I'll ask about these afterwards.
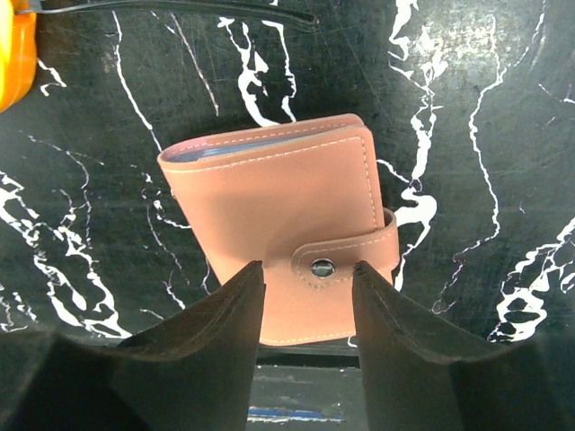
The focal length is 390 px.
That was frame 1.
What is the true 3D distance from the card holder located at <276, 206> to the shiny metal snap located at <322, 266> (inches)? Estimated: 1.2 inches.
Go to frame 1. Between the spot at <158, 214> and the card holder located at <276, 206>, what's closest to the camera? Closer: the card holder located at <276, 206>
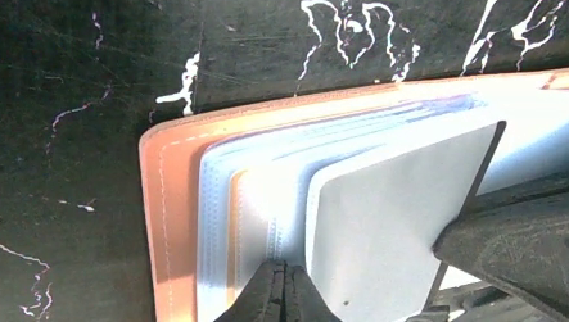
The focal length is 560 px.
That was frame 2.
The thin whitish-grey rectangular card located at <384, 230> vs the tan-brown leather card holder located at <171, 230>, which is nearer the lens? The tan-brown leather card holder.
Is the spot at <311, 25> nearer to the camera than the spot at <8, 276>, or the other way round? The spot at <311, 25> is closer to the camera.
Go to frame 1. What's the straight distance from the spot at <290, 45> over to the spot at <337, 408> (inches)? About 9.8 inches.
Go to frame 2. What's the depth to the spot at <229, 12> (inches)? 3.9 inches, roughly.
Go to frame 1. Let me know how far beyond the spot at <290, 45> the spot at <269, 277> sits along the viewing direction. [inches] Depth difference is 1.4 inches.
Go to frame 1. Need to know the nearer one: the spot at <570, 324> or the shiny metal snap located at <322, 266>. The shiny metal snap located at <322, 266> is closer.
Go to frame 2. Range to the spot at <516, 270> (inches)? Roughly 6.2 inches from the viewpoint.
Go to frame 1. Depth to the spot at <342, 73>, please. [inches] 5.0 inches, roughly.
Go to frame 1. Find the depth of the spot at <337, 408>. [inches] Depth: 10.9 inches.
